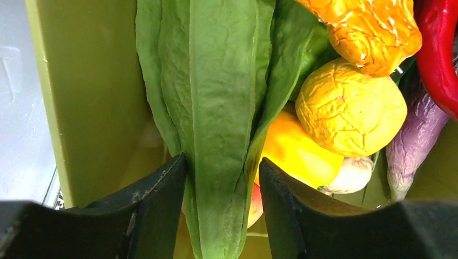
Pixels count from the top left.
jaw tip to the wrinkled yellow toy fruit distance: 7.8 centimetres
jaw tip to the purple toy eggplant distance: 16.7 centimetres
jaw tip to the red toy chilli distance: 14.1 centimetres
jaw tip to the long green toy lettuce leaf distance: 5.8 centimetres
